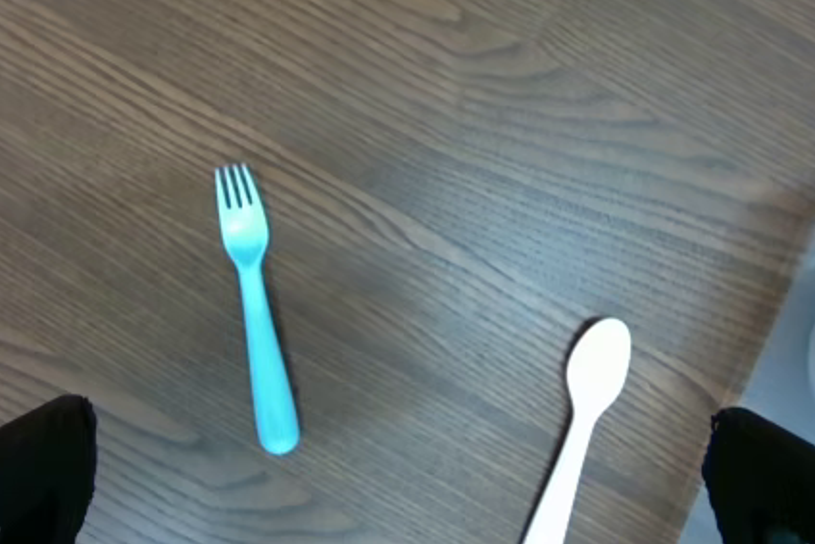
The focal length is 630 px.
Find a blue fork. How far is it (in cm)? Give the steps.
Position in the image: (239, 204)
Edge pixels: (234, 166), (279, 455)
Span in the image = √((279 - 234)² + (455 - 166)²) = 292 px
Physical span ≈ 15.9 cm
Distance from the camera = focal length × physical span / span in the image = 630 × 15.9 / 292 = 34.3 cm
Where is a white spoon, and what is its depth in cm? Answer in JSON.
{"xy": [598, 362], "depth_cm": 34.7}
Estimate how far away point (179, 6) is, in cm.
36.0
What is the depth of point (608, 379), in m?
0.346
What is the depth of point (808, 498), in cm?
7.2
